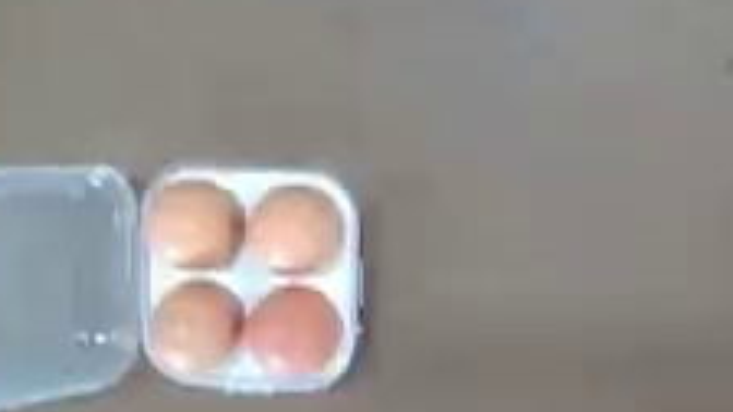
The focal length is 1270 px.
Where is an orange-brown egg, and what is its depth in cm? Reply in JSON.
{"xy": [197, 318], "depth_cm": 57.3}
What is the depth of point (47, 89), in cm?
61.5
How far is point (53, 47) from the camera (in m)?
0.61
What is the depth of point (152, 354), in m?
0.58
